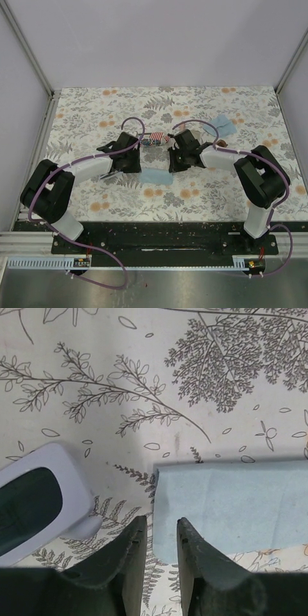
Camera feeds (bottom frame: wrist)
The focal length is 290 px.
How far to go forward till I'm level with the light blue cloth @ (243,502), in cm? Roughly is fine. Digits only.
3

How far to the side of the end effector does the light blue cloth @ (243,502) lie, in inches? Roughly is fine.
2 to the right

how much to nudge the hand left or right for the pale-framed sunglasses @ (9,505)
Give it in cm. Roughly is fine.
7 to the left

